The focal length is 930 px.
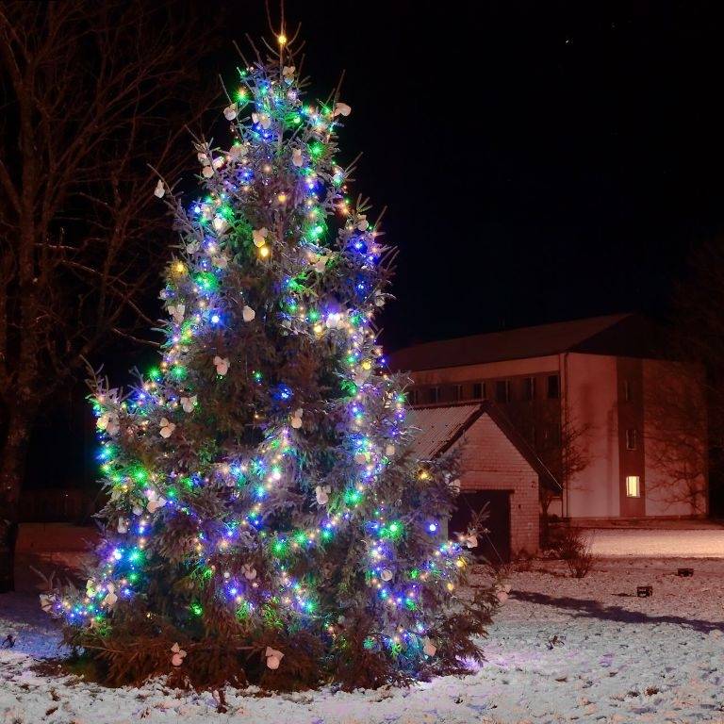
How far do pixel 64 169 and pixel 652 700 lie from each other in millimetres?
13280

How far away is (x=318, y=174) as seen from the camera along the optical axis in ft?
31.4

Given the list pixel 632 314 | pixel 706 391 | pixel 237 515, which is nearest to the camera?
pixel 237 515

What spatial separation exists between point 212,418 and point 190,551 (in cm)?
128

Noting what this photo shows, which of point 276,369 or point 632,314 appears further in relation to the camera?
point 632,314

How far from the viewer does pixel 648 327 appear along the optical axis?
53.9 metres

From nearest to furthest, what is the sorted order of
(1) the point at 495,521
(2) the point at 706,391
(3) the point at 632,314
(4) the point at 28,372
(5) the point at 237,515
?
(5) the point at 237,515 → (4) the point at 28,372 → (1) the point at 495,521 → (2) the point at 706,391 → (3) the point at 632,314

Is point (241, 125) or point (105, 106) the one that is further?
point (105, 106)

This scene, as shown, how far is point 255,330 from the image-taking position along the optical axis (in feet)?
29.6

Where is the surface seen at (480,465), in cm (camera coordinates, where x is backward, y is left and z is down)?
(-2319, -293, 256)

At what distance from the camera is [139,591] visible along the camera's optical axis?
891cm

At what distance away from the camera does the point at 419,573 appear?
9.19m

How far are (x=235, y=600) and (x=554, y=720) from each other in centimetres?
295

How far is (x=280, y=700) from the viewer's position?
27.1ft

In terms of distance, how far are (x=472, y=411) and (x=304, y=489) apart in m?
14.7

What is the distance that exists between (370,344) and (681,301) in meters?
35.5

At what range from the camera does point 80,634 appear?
344 inches

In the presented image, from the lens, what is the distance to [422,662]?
9.25m

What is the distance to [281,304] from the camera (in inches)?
366

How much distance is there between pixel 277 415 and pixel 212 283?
1458 mm

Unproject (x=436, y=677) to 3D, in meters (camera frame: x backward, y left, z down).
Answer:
(-9.31, -0.75, 3.14)

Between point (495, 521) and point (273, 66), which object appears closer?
point (273, 66)

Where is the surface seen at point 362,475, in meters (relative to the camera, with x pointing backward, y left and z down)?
(-8.99, 0.00, 1.09)
